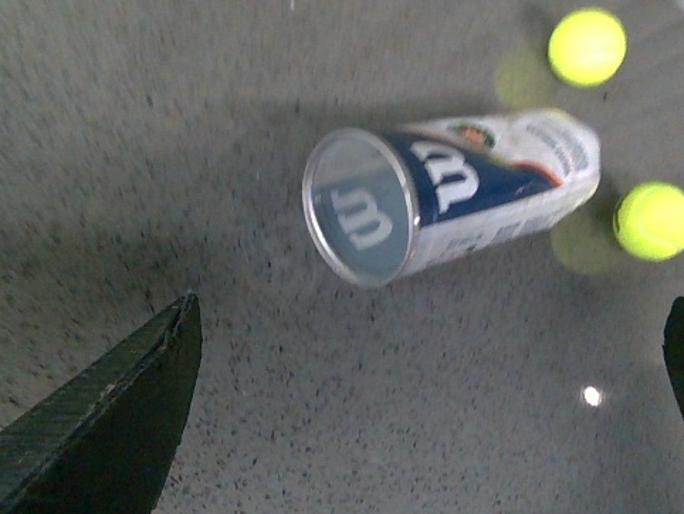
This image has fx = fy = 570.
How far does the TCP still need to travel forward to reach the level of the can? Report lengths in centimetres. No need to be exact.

14

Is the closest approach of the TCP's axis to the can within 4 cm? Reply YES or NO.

NO

